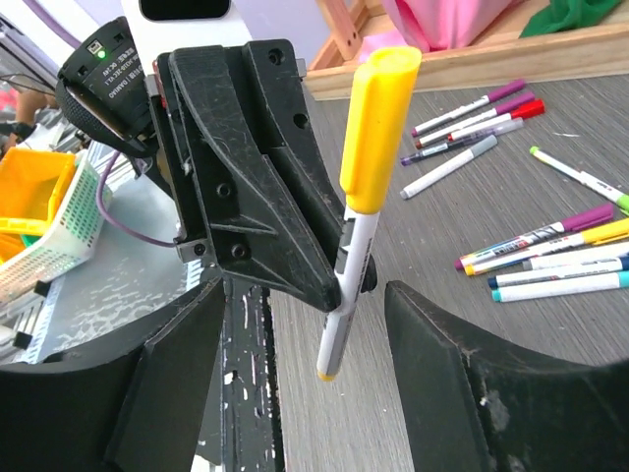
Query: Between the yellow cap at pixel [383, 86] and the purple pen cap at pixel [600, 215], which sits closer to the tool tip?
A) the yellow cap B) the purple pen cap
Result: A) the yellow cap
